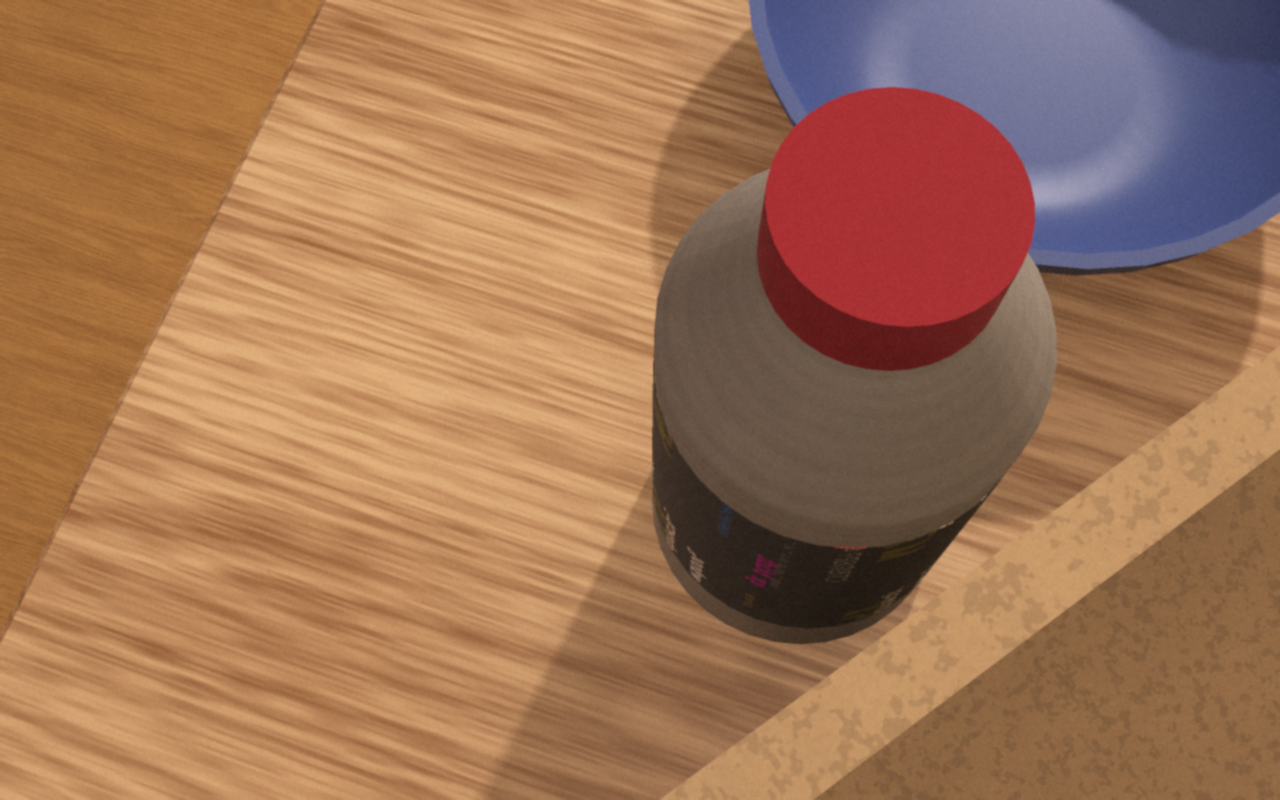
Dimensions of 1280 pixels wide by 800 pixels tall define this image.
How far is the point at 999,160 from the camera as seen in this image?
0.16 m

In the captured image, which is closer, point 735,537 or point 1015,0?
point 735,537

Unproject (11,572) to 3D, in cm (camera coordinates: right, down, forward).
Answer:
(-47.5, 13.0, 106.8)

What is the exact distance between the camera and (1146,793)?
24.6cm

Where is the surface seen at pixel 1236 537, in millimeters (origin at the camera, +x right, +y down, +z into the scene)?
(111, 25, 262)

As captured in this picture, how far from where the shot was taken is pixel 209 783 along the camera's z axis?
0.25 metres

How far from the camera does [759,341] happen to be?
17.2 centimetres

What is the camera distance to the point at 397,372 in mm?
278

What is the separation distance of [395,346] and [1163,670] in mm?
156

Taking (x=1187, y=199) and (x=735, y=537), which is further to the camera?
(x=1187, y=199)

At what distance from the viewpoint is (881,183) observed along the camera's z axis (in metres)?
0.16

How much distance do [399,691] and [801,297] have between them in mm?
133

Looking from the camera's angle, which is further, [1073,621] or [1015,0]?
[1015,0]

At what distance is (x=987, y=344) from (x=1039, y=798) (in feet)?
0.36

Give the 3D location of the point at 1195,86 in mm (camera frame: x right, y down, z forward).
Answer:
(115, -65, 293)

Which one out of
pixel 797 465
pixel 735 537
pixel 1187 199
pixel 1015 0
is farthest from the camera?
pixel 1015 0

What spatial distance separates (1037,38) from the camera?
299 millimetres

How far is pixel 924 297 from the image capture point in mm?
153

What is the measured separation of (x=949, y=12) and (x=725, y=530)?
5.87 inches

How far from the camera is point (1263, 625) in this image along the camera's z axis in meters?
0.26

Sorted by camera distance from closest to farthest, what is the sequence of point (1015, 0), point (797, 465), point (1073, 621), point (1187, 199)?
1. point (797, 465)
2. point (1073, 621)
3. point (1187, 199)
4. point (1015, 0)

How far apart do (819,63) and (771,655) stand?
0.394ft

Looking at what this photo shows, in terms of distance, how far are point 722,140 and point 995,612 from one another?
6.85 inches
